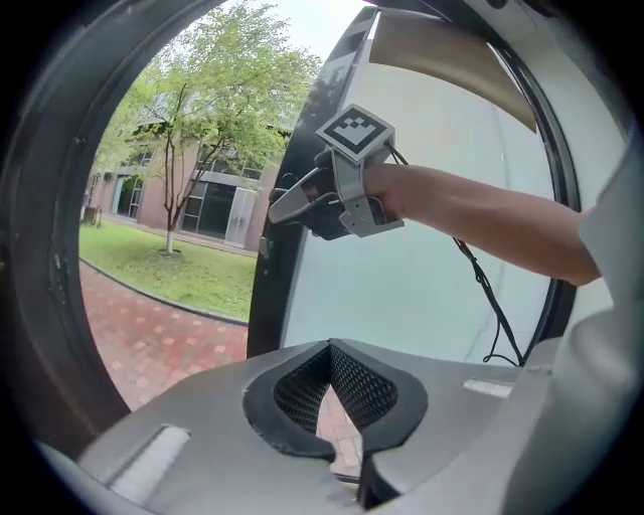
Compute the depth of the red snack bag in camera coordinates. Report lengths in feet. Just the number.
can't see any red snack bag
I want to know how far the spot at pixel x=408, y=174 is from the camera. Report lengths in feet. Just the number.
0.5
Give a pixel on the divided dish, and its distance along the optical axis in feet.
no divided dish in this image
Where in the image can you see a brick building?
x=201, y=191
